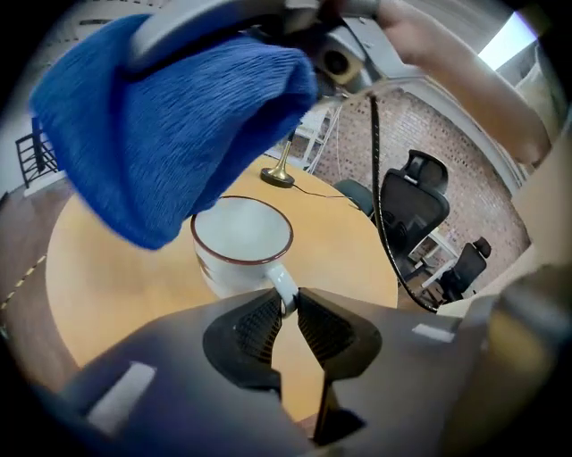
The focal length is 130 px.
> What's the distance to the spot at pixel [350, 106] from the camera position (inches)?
59.9
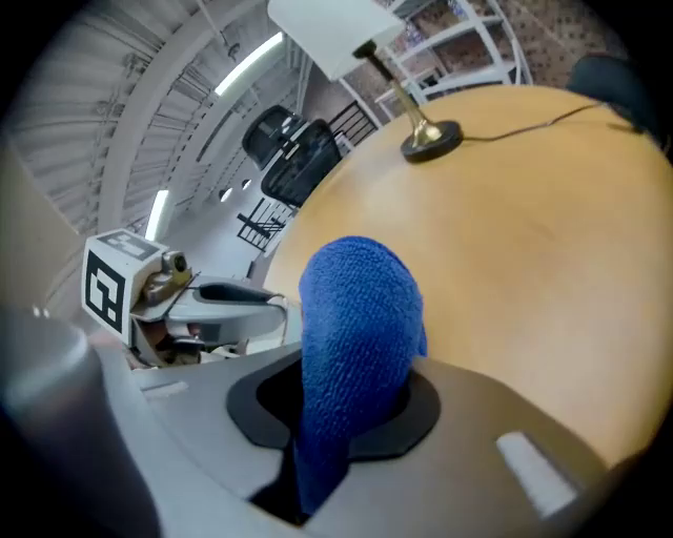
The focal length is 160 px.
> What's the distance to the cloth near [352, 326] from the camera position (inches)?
2.4
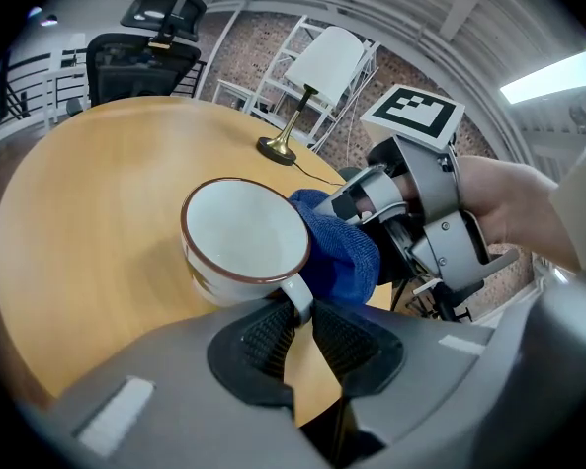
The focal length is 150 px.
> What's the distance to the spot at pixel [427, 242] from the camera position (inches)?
3.0
